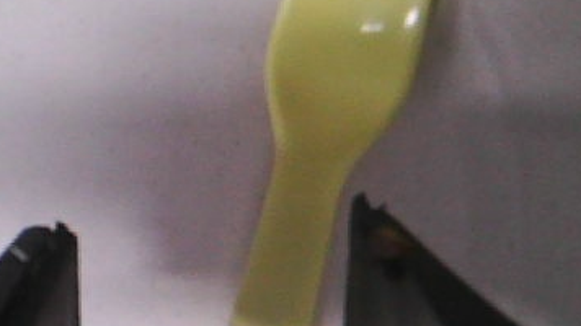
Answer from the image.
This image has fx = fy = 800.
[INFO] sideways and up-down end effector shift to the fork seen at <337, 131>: 2cm right / 1cm up
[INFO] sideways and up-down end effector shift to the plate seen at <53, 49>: 3cm left / 2cm up
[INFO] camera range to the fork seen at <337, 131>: 14cm
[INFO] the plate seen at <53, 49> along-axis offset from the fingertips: 5cm
